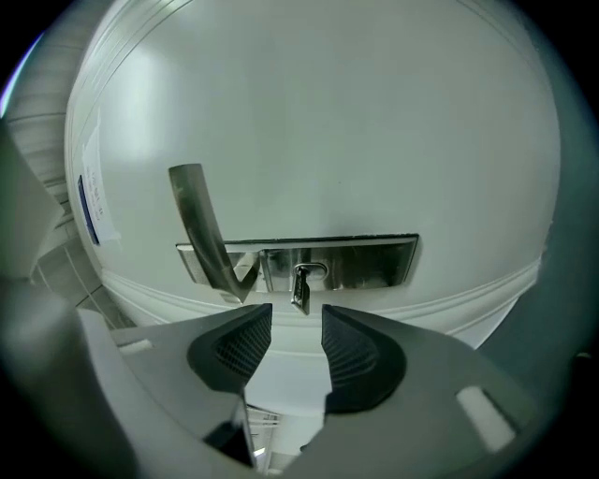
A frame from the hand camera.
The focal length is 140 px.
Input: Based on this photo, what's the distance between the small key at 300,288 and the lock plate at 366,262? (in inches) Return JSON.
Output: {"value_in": 3.2}
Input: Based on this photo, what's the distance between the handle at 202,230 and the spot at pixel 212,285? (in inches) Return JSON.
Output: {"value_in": 2.0}
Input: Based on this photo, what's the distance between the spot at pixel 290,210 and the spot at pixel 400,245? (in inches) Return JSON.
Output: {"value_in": 5.2}
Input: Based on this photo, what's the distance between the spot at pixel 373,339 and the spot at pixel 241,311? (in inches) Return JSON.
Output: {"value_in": 2.9}
